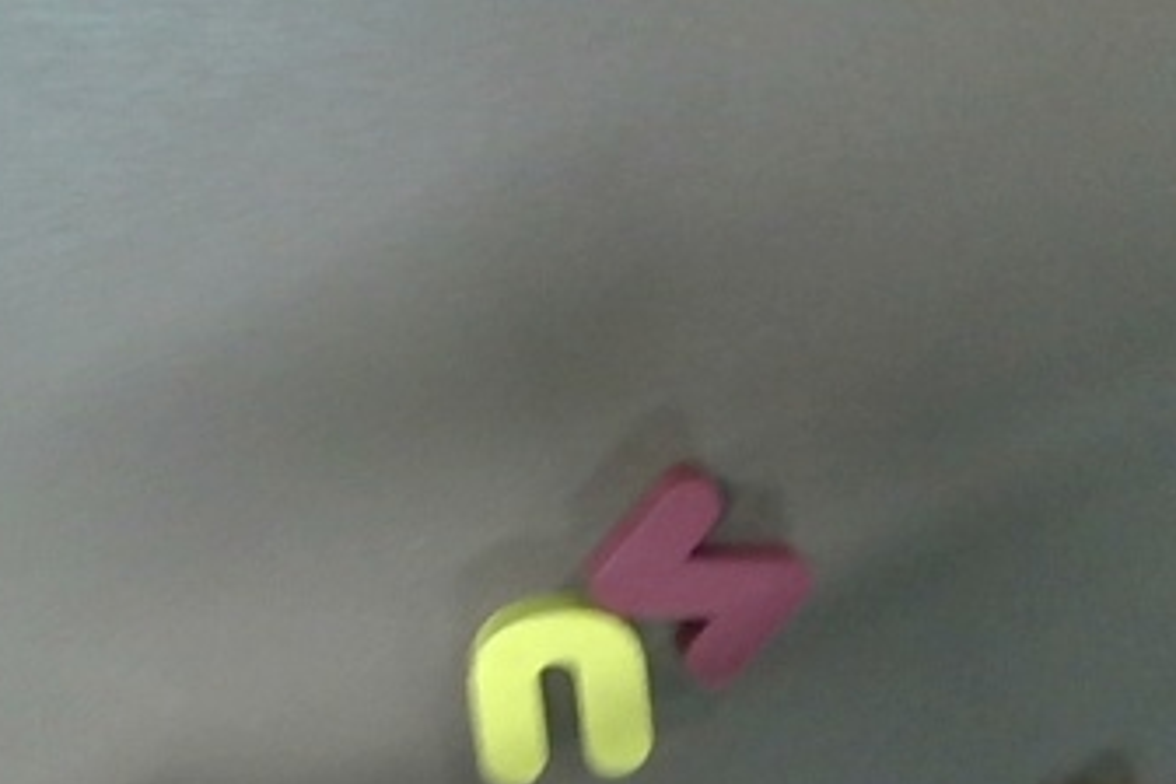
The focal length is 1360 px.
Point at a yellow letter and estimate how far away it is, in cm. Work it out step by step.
Location: (540, 635)
Endpoints: (471, 700), (645, 677)
Span in pixels = sqrt((645 - 471)**2 + (700 - 677)**2) = 176 px
Actual span ~ 2.3 cm
Depth = focal length * actual span / span in pixels = 1360 * 2.3 / 176 = 17.8 cm
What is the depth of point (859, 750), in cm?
19.1
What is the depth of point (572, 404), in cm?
18.0
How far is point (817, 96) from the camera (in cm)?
17.3
